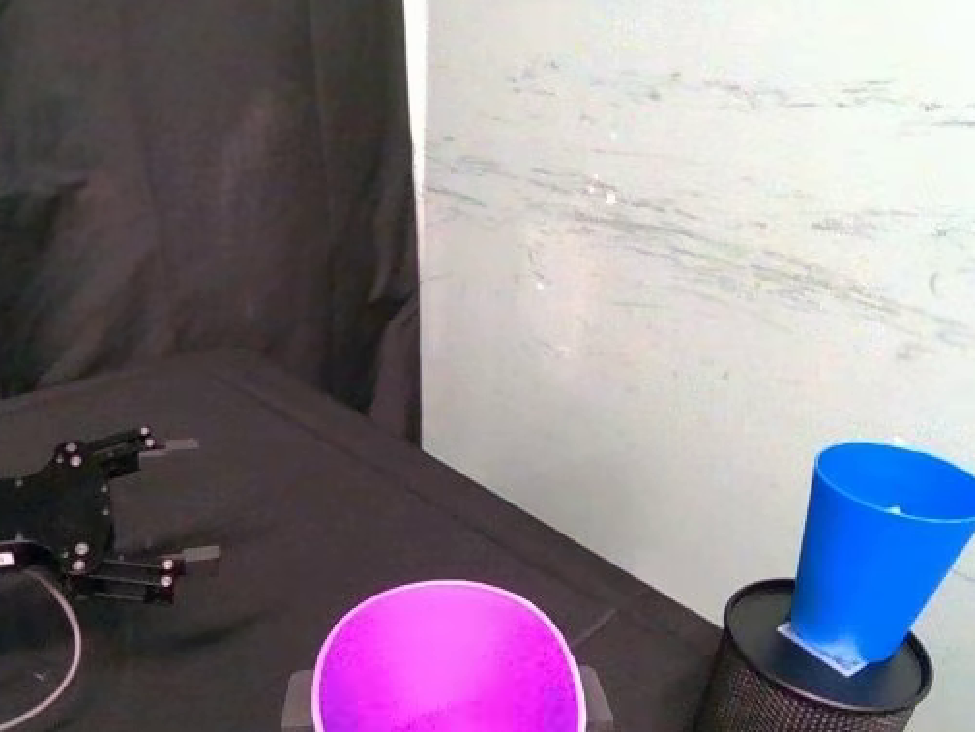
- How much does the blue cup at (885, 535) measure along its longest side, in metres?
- That's around 0.093 metres.
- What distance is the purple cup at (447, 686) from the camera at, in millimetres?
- About 170 millimetres from the camera.
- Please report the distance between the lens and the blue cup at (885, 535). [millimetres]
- Maybe 293 millimetres.
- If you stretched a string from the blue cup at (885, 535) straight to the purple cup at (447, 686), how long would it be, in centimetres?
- About 21.8 centimetres apart.
